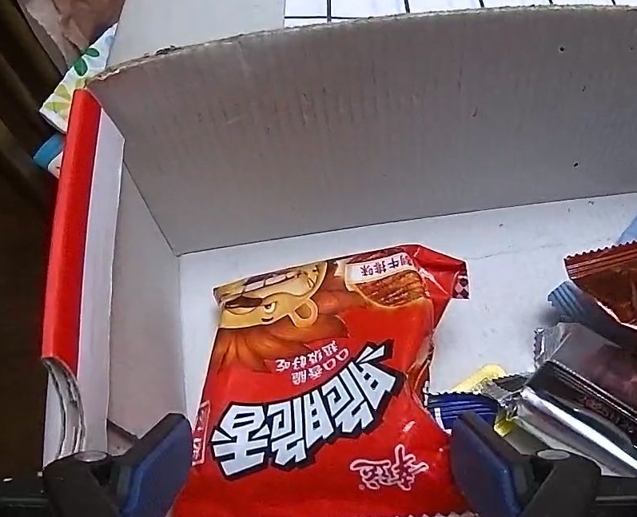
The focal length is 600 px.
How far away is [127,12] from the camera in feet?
1.197

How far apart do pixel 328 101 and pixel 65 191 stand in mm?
91

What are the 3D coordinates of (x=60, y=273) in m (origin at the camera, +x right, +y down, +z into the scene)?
(-0.065, 0.003, 0.141)

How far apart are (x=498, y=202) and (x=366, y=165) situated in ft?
0.224

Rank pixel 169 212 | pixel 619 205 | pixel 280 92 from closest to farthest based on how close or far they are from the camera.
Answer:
pixel 280 92
pixel 169 212
pixel 619 205

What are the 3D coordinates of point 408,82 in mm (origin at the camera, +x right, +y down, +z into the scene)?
(30, -60, 195)

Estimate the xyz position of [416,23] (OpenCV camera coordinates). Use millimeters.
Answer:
(30, -73, 175)

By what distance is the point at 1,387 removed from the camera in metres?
1.005

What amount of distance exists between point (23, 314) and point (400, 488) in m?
1.101

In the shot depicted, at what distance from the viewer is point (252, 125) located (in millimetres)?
203

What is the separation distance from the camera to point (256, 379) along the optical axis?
0.189 m

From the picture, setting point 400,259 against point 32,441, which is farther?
point 32,441

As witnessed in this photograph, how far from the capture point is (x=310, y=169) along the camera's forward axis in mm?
226

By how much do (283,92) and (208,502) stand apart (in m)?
0.136

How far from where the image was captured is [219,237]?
0.838 ft

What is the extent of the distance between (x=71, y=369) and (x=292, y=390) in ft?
0.238

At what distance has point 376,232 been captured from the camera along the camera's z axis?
26.1 centimetres

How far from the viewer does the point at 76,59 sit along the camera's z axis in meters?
0.632

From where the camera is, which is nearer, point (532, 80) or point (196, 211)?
point (532, 80)

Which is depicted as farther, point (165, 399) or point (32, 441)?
point (32, 441)

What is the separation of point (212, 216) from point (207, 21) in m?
0.168

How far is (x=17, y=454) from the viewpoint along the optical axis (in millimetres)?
936

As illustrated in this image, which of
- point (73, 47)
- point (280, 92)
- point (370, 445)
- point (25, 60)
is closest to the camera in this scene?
point (370, 445)
